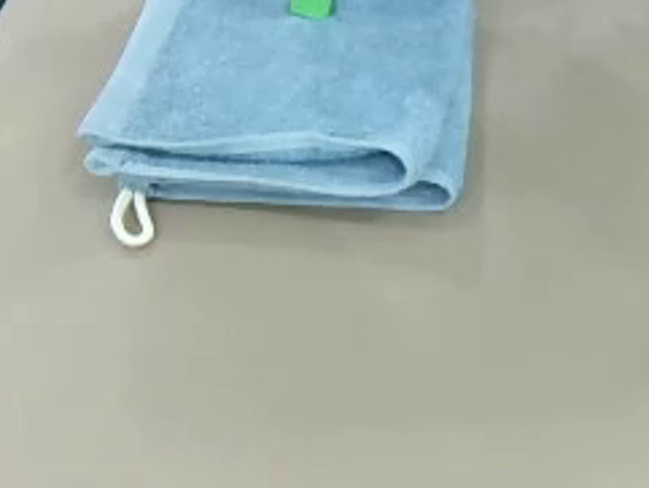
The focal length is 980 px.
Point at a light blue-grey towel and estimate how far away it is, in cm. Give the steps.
Location: (241, 98)
Edge pixels: (114, 72), (469, 93)
Span in the image = sqrt((469 - 114)^2 + (93 - 72)^2) = 356 px
Physical span: about 19.1 cm
Depth = focal length * physical span / span in the image = 980 * 19.1 / 356 = 52.6 cm
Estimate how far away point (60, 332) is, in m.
0.423
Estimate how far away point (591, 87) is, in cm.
52.8
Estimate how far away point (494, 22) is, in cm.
55.8
